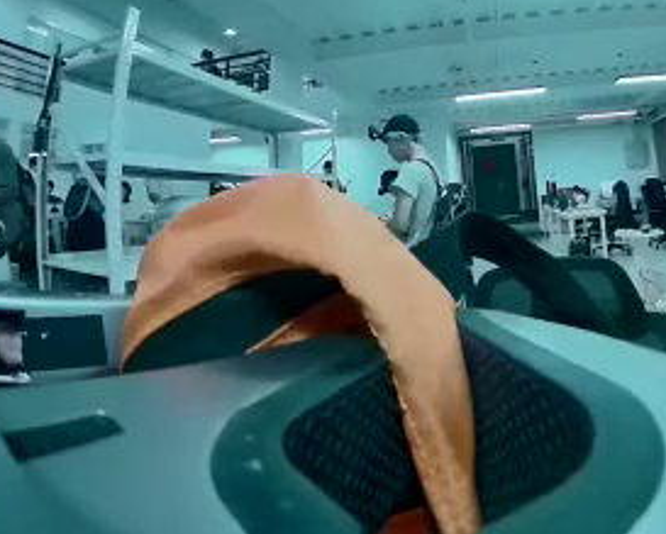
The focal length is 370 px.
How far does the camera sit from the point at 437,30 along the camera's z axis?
289.9 cm

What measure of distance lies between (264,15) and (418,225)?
2476 millimetres

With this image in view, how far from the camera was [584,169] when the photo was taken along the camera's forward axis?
447.1 centimetres

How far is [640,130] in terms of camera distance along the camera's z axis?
12.972 ft

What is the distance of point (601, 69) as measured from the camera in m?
3.271

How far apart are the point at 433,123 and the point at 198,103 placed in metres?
3.524

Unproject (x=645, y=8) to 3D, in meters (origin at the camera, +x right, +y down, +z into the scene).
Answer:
(2.842, -2.224, 1.964)

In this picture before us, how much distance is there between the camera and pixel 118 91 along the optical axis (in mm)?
1272

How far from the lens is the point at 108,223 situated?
1.354 meters

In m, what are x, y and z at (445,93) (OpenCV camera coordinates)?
(1.385, -2.180, 4.180)

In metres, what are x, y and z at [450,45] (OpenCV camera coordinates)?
(1.071, -2.124, 2.979)

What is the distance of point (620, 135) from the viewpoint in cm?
411.0

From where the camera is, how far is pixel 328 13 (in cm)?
279.6

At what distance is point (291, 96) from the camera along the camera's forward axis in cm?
332.3
